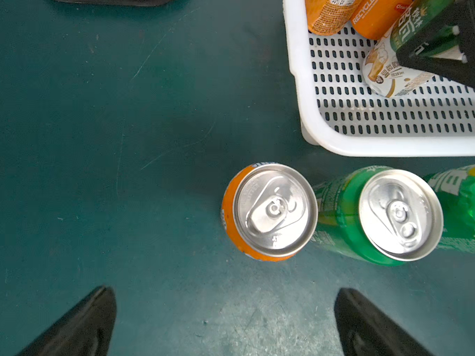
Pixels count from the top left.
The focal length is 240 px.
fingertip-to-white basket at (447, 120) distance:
0.336 m
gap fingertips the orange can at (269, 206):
0.064 m
